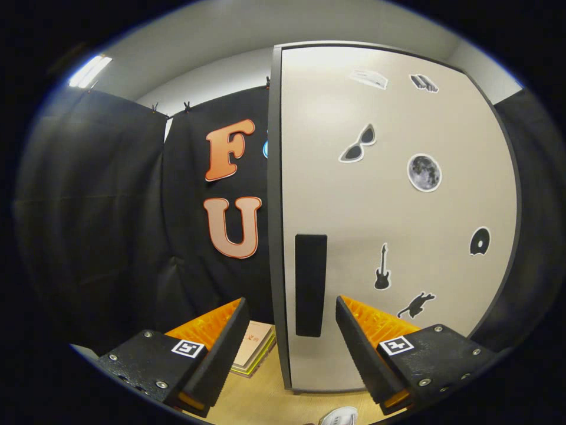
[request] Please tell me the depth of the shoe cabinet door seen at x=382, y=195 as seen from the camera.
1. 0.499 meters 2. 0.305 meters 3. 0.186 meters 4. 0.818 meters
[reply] 3
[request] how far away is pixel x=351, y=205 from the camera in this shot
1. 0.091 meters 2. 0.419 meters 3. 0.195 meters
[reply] 3
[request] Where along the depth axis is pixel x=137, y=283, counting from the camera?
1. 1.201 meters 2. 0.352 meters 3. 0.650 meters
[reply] 3
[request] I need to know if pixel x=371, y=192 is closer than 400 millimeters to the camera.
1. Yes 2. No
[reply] 1
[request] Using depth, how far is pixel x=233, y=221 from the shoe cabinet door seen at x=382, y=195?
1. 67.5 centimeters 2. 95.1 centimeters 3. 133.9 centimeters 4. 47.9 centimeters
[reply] 1
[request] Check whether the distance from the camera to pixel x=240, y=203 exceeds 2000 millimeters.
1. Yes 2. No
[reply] 2
